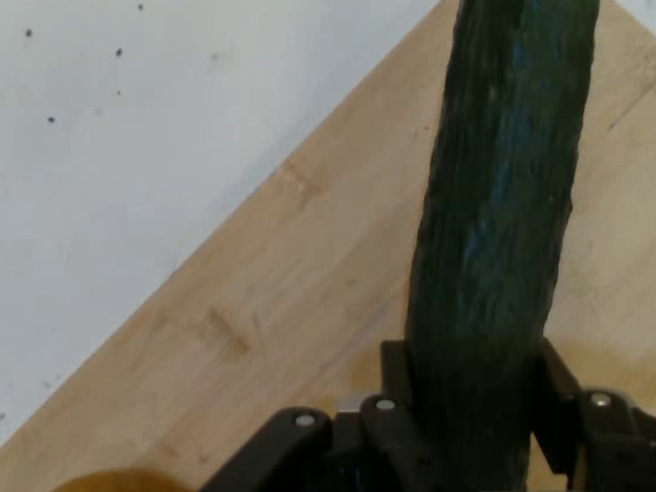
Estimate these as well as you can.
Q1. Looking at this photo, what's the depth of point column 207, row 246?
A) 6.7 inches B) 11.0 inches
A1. B)

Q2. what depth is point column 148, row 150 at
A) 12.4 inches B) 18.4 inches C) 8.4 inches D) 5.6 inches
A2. A)

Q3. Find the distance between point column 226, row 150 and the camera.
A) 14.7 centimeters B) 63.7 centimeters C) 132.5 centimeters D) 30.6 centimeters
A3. D)

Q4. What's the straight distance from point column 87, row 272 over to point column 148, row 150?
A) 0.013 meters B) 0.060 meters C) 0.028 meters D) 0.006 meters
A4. B)

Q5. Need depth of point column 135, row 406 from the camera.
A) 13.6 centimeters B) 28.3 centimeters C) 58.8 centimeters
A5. B)

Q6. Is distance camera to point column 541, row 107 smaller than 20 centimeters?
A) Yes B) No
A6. A)

